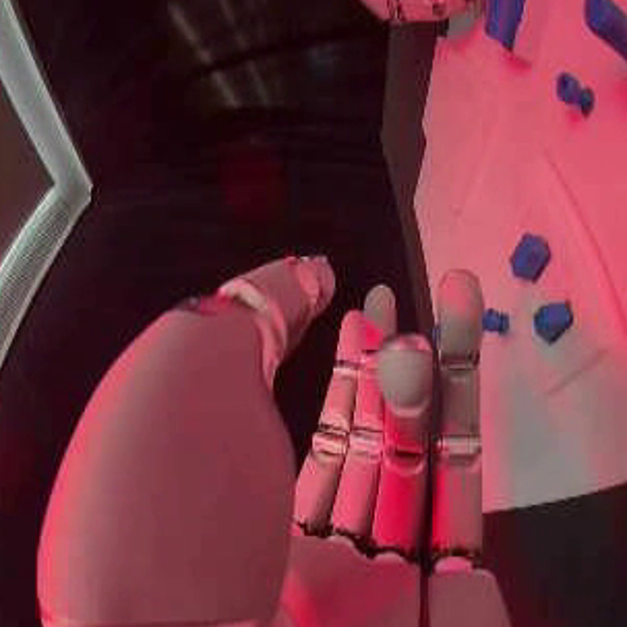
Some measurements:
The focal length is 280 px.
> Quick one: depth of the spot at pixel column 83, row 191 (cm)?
129.7
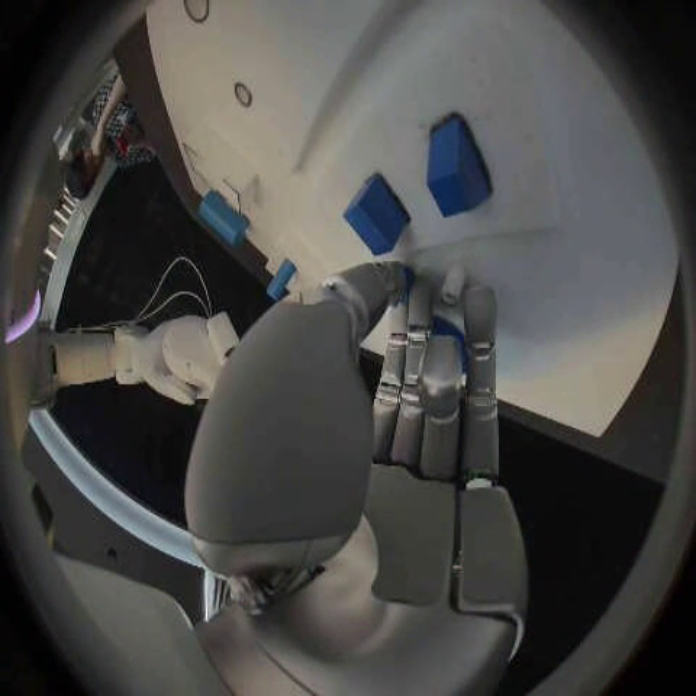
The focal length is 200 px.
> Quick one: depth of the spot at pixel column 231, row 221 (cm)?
18.9
